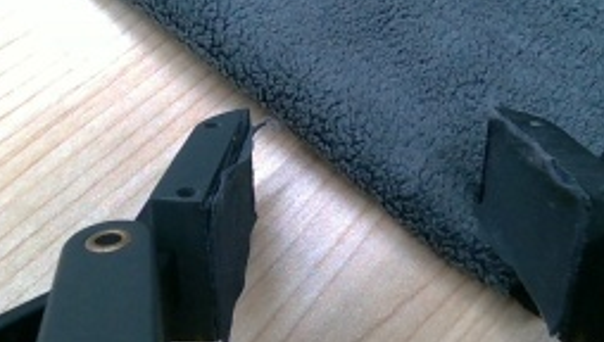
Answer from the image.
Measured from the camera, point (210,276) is 7.2 centimetres away.
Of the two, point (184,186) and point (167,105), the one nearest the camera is point (184,186).
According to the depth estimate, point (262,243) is 11.0 centimetres from the camera.
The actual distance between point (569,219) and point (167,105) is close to 9.3 centimetres.
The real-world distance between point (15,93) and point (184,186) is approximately 8.2 centimetres.
